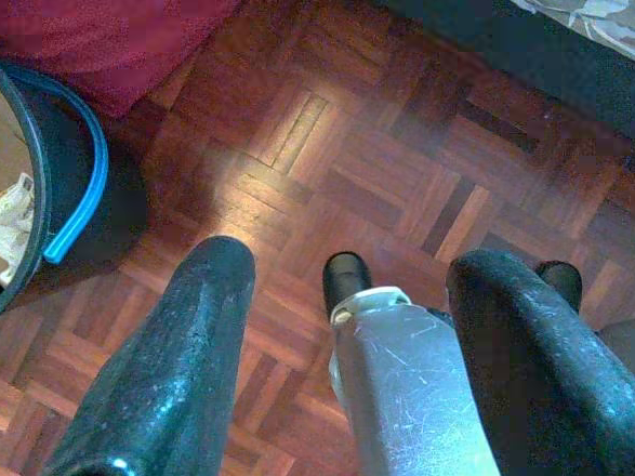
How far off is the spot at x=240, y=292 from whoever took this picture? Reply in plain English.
The spot at x=240, y=292 lies at roughly 8.3cm from the camera.
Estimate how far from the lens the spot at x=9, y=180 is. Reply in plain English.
The distance between the lens and the spot at x=9, y=180 is 52.8cm.
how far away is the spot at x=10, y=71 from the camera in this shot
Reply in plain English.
The spot at x=10, y=71 sits 42.0cm from the camera.
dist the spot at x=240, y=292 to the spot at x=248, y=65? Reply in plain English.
The 3D distance between the spot at x=240, y=292 and the spot at x=248, y=65 comes to 62.0cm.
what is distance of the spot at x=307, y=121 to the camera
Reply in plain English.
The spot at x=307, y=121 is at a depth of 64.3cm.
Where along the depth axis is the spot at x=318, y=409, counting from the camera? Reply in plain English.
The spot at x=318, y=409 appears at a camera distance of 66.1cm.
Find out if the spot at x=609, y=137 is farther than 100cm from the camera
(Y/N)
N
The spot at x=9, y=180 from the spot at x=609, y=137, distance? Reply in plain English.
The distance of the spot at x=9, y=180 from the spot at x=609, y=137 is about 80.5cm.
